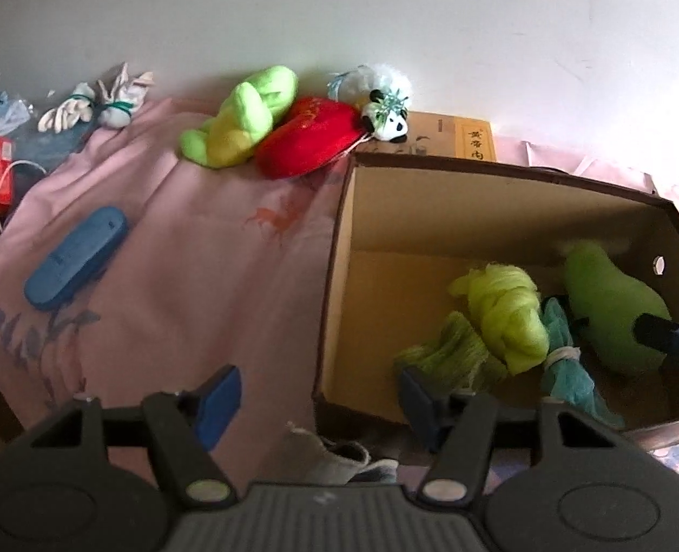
Weighing the pink sheet at (185,251) against the cardboard box at (336,261) for camera distance, the nearer is the cardboard box.
The camera is separated from the point at (511,377) by 0.296 m.
As the crow flies, the pink sheet at (185,251) to the cardboard box at (336,261) is 0.226 m.
Weighing the point at (35,60) against the point at (624,361) for camera distance, the nearer is the point at (624,361).
The camera is separated from the point at (157,411) by 0.085 m.
The point at (5,126) appears at a camera distance of 0.494 m.
